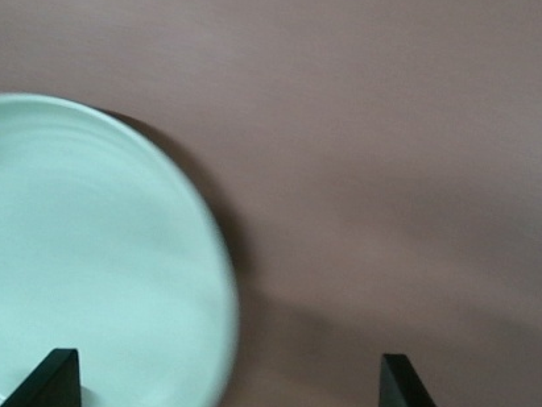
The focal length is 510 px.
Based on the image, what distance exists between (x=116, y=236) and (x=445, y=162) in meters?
0.162

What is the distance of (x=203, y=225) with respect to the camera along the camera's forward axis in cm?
22.9

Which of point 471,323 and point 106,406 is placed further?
point 106,406

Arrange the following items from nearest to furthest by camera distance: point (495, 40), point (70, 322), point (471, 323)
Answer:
point (495, 40) → point (471, 323) → point (70, 322)

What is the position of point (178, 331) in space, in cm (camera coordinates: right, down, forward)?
(-4.6, 6.4, 25.7)

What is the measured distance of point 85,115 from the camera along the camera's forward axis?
0.230m

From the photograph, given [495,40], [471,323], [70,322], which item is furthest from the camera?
[70,322]

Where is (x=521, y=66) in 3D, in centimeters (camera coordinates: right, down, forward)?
(11.0, -6.0, 22.3)

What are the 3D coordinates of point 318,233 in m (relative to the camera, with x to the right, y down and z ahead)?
(0.023, 0.014, 0.247)

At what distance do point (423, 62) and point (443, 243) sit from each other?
3.28 inches

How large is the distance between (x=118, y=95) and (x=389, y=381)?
7.22 inches

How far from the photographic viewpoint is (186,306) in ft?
0.832

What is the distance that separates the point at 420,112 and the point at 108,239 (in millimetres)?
162

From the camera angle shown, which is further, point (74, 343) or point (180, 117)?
point (74, 343)

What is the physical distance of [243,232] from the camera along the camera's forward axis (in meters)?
0.251

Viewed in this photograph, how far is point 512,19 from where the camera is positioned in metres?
0.220

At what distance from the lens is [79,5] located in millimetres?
244

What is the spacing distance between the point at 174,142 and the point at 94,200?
5.0 centimetres

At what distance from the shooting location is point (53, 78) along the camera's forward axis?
252 mm

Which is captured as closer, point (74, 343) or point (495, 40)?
point (495, 40)

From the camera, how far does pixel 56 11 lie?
246mm

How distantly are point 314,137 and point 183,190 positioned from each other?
65 millimetres

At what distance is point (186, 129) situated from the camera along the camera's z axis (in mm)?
247
